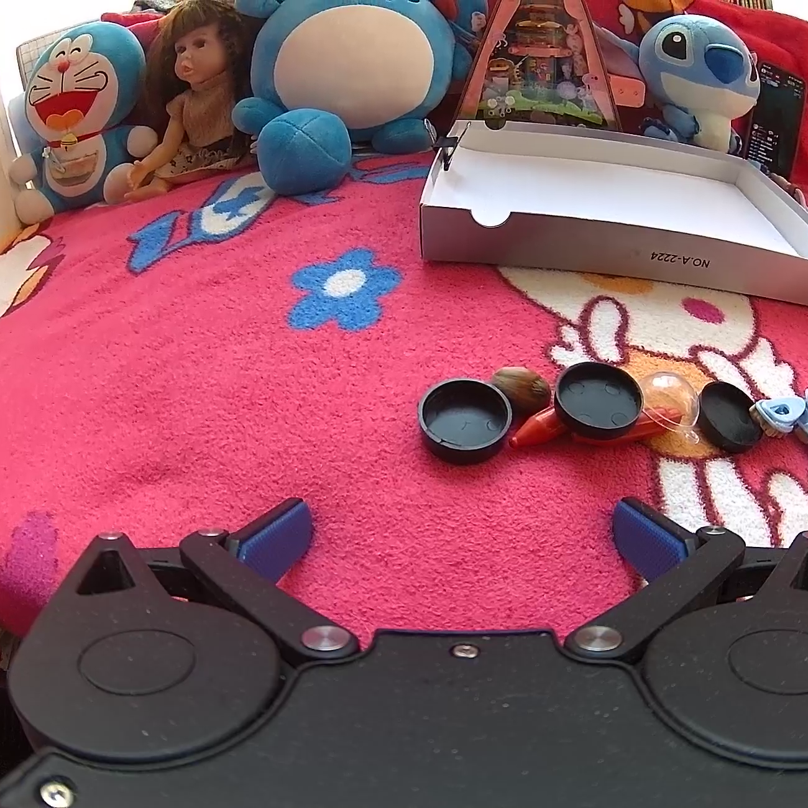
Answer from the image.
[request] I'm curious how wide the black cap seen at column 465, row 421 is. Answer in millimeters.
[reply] 34 millimeters
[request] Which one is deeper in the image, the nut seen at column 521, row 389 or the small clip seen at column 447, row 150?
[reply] the small clip
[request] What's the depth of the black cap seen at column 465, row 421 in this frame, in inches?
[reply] 6.8 inches
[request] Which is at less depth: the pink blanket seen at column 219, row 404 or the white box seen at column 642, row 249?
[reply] the pink blanket
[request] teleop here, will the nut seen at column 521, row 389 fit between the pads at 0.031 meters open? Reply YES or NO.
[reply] YES
